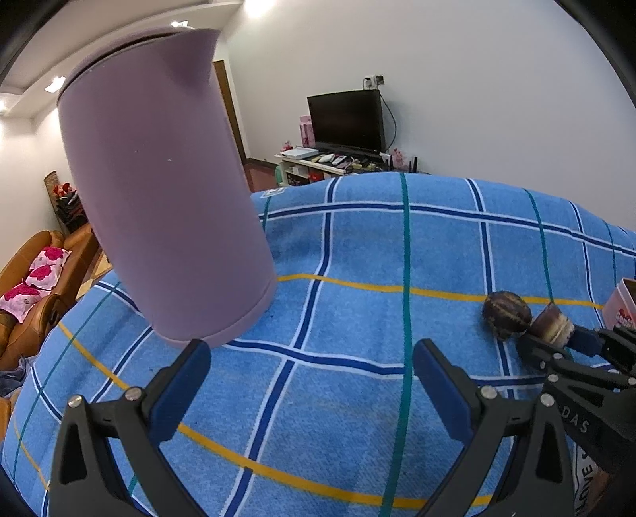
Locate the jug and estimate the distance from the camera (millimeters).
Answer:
(159,191), 113 millimeters

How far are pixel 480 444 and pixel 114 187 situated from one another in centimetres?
19.4

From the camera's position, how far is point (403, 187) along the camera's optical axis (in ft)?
0.736

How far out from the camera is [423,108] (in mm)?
1103

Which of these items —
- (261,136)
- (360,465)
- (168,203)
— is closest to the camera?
(360,465)

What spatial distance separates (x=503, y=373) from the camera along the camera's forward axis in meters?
0.119

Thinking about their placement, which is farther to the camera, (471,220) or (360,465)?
(471,220)

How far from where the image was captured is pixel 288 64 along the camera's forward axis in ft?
5.962

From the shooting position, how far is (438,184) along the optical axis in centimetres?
21.6

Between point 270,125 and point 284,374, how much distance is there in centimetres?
330.3

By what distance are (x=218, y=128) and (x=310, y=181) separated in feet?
6.383

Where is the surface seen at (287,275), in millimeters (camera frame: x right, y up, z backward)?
(-22, -3, -232)

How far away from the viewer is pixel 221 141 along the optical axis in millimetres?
135

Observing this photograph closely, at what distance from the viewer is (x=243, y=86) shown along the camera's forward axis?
2806 mm

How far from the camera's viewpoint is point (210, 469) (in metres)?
0.098

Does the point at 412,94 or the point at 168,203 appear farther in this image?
the point at 412,94

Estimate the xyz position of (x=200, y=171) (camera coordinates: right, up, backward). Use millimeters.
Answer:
(-66, 60, -126)

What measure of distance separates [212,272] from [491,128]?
1.410 meters
